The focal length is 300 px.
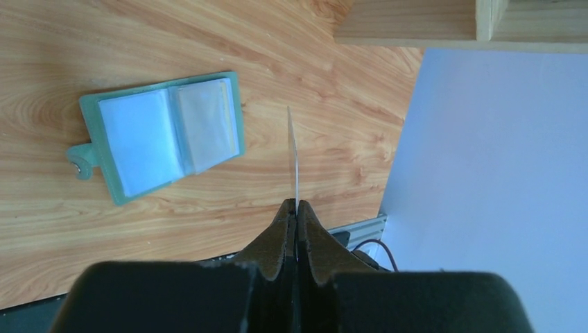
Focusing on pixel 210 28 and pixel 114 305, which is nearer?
pixel 114 305

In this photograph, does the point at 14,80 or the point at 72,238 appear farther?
the point at 72,238

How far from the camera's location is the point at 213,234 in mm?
393

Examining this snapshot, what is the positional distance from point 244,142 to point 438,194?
0.550m

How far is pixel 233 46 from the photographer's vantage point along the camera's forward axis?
33.5cm

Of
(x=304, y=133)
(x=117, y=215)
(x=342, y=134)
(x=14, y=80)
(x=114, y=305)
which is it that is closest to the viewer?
(x=114, y=305)

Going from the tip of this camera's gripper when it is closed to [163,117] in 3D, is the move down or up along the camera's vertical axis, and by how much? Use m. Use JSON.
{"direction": "up", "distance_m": 0.068}

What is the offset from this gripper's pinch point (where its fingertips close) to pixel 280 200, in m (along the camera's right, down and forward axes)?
(-0.029, 0.032, 0.326)

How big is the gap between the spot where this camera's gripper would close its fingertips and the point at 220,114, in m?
0.217

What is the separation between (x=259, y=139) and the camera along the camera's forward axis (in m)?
0.406

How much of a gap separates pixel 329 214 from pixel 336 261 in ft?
1.749

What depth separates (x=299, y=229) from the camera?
0.103 metres

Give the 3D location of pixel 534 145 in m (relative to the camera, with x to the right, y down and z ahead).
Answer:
(0.487, -0.050, 0.615)

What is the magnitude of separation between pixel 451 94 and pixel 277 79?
50.8 cm

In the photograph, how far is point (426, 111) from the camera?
0.751 m

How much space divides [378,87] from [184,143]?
423 mm

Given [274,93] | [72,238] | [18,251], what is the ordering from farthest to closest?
[274,93]
[72,238]
[18,251]

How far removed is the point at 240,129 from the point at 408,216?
22.83 inches

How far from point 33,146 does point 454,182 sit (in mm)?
753

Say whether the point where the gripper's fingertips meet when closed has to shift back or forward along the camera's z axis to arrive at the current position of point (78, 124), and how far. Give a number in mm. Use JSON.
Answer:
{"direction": "forward", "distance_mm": 99}

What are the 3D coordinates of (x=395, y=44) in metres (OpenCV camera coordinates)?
(0.129, -0.168, 0.402)

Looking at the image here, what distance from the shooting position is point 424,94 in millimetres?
755

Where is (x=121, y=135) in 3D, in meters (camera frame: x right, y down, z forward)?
(-0.159, -0.030, 0.265)

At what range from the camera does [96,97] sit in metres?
0.242

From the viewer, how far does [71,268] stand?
27.6 centimetres

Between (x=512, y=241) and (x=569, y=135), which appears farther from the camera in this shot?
(x=512, y=241)

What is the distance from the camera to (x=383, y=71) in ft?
1.970
